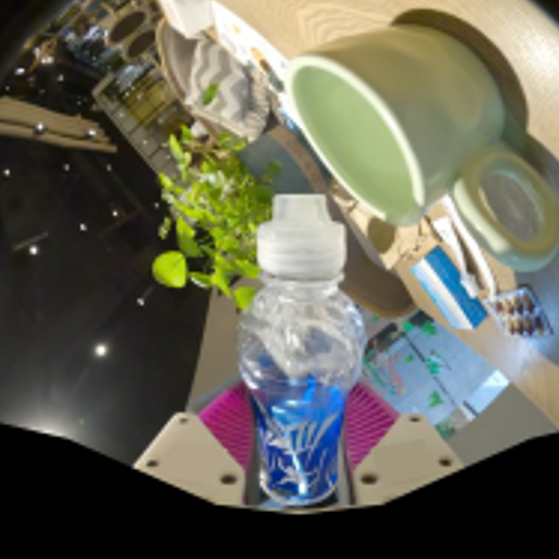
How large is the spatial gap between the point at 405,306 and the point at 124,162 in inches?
251.89

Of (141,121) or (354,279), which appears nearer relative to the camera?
(354,279)

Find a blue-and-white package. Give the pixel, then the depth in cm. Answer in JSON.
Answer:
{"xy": [452, 288], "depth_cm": 24.2}

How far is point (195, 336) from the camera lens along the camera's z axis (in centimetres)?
381.8

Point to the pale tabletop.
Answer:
[533,49]

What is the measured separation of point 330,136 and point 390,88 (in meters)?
0.086

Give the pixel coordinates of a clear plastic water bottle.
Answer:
[297, 363]

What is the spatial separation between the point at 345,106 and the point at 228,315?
2.954m

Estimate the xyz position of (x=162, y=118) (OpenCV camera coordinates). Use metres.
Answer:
(-2.884, -3.813, 4.876)

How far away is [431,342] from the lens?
3.584ft

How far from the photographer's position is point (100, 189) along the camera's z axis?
3735 mm

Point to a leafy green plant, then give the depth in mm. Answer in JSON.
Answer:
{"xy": [216, 213], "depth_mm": 332}

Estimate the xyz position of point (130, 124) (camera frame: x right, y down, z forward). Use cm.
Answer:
(-382.1, -380.0, 476.7)

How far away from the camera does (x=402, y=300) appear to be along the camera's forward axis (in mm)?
1104

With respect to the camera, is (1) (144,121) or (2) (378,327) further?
(1) (144,121)

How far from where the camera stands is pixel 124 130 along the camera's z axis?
480.0 centimetres

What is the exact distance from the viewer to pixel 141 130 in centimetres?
491.8

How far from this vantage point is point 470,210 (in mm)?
83

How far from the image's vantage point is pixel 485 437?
452 mm

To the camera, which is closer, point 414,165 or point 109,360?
point 414,165

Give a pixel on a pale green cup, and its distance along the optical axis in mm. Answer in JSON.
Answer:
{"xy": [369, 118], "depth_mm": 142}

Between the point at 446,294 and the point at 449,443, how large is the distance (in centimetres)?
64.9
